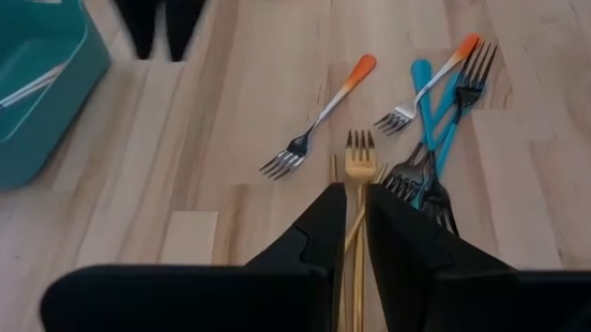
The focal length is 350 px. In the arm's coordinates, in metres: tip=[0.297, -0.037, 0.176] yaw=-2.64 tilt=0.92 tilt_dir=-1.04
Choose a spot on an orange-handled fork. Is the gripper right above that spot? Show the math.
Orange-handled fork: at (290, 156)
Going straight down, the gripper lands at: (351, 297)
Error right in the image ≈ -0.051 m
Error up in the image ≈ 0.119 m
Image right, in the arm's axes = (cos(yaw), sin(yaw)) = (cos(-2.64), sin(-2.64)) = (-0.877, -0.481)
Image up, in the arm's axes = (-sin(yaw), cos(yaw)) = (0.481, -0.877)
Move = error right × image right + error up × image up = -0.051 × (-0.877, -0.481) + 0.119 × (0.481, -0.877) = (0.102, -0.080) m
Target = tip + move = (0.297, -0.037) + (0.102, -0.080) = (0.399, -0.117) m
Length of the move = √(0.102² + (-0.080)²) = 0.130 m
Lined up (within 0.02 m)? 0.130 ≥ 0.02, so no
